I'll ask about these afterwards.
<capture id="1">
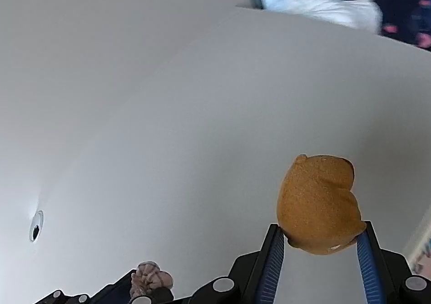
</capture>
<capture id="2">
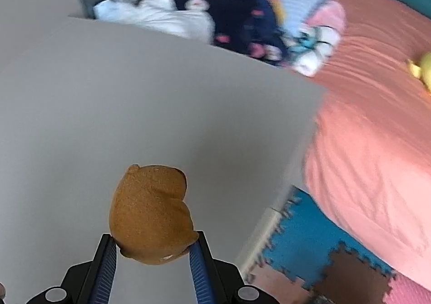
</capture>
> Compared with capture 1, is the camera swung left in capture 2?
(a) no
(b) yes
a
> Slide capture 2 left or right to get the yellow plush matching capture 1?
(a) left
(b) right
b
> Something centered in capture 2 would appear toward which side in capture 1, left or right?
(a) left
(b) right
b
